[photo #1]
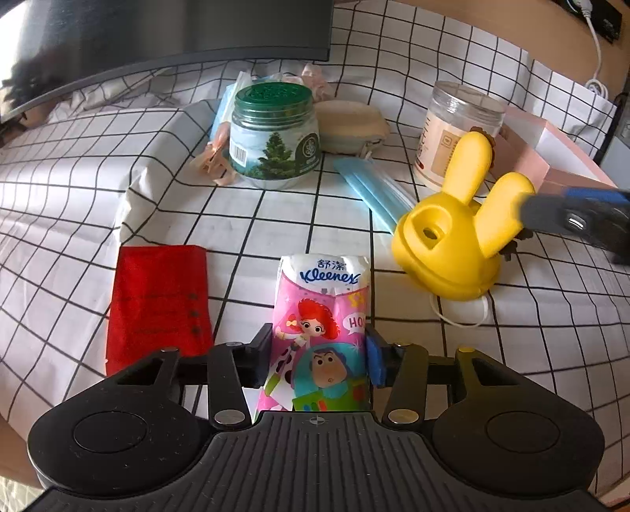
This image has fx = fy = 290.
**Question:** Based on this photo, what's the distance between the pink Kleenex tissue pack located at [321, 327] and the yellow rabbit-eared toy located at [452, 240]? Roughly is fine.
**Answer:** I get 11 cm.

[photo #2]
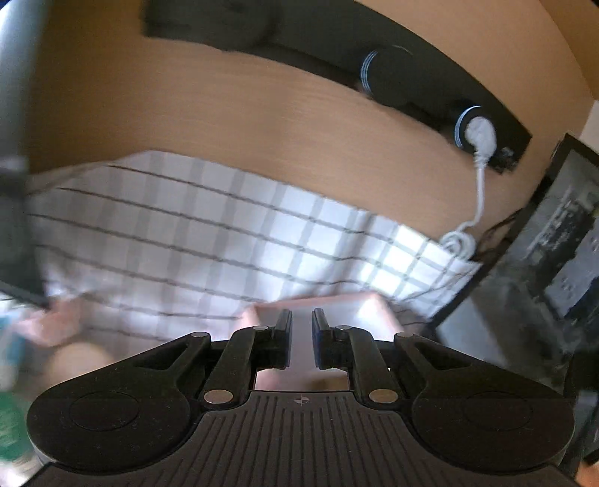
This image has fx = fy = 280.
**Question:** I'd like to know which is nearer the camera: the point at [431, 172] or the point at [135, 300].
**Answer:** The point at [135, 300] is nearer the lens.

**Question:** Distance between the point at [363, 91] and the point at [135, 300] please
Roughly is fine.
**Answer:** About 33 cm, straight-line.

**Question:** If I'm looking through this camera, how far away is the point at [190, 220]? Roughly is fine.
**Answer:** Approximately 29 cm.

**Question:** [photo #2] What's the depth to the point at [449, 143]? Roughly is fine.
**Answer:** Approximately 30 cm.

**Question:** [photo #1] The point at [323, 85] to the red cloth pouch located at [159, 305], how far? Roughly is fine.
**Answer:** My estimate is 32 cm.

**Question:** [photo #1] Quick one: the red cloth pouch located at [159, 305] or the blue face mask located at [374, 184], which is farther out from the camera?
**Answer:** The blue face mask is the more distant one.

